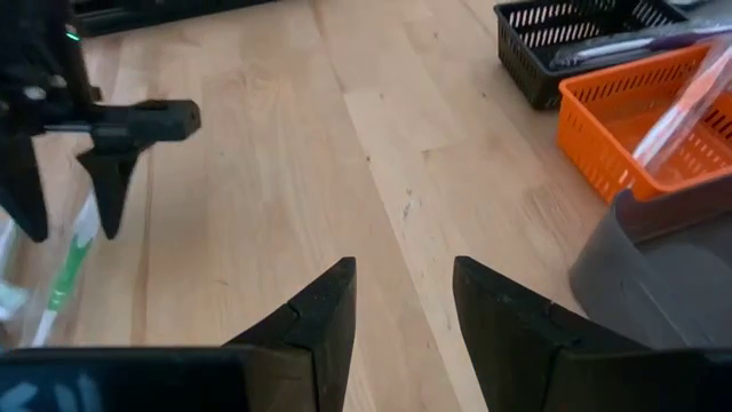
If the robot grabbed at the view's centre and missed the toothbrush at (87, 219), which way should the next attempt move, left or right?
left
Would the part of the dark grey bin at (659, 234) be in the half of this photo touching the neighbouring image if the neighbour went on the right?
yes
